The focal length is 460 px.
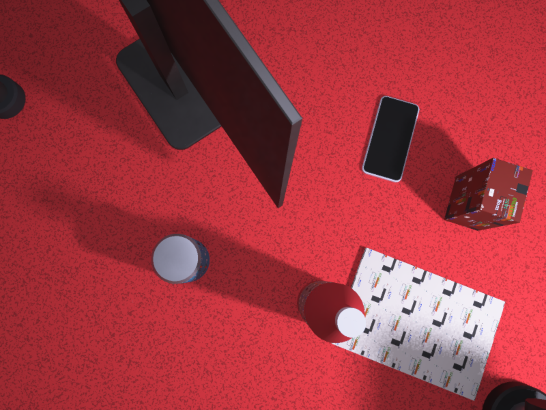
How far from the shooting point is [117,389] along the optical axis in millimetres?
751

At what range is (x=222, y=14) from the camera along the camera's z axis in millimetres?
288

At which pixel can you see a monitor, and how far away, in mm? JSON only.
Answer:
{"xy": [216, 79], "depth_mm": 443}

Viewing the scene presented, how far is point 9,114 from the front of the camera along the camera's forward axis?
2.620 feet

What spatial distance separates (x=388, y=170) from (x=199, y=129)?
34.0cm

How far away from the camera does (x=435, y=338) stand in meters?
0.758

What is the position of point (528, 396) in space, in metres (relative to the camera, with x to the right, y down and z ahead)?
(0.405, 0.303, 0.724)

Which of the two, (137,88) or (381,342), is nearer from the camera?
(381,342)

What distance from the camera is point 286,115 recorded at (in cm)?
27.9

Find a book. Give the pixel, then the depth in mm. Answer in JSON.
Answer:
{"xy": [424, 324], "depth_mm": 761}

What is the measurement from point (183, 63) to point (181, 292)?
0.375 m

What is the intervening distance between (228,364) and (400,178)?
1.419ft

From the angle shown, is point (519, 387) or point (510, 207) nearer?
point (510, 207)

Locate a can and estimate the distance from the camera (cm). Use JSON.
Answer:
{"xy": [179, 259], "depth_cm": 67.4}

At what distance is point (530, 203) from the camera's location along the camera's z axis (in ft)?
2.638

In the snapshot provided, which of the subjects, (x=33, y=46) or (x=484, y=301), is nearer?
(x=484, y=301)

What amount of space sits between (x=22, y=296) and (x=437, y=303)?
69.9 centimetres

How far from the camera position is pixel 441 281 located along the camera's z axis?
30.38 inches

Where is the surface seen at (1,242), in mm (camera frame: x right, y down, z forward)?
(-465, 65, 783)

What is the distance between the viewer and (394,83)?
2.734ft

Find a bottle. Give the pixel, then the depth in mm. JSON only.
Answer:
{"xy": [332, 311], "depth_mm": 527}
